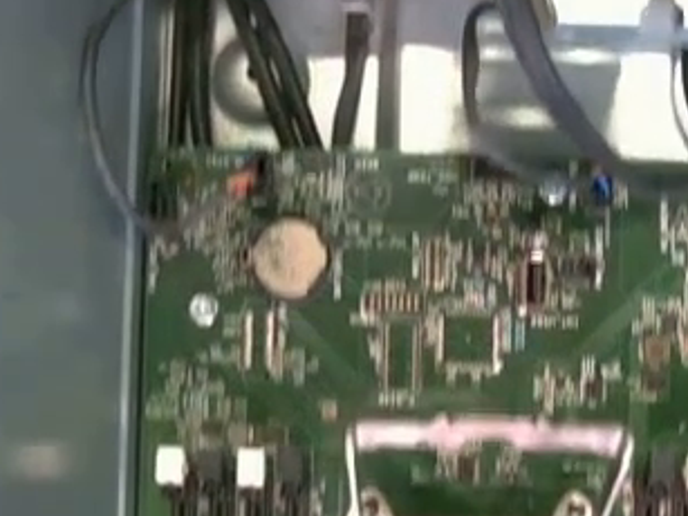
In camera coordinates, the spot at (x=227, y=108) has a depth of 10.6in.
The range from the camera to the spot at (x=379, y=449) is 9.5in.
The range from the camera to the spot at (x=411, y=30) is 10.4in.
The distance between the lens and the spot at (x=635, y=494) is 9.1in.
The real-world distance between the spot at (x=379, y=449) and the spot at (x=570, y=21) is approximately 5.0in.
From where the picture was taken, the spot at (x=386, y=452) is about 9.5in away.
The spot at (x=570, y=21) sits 6.5in from the camera.
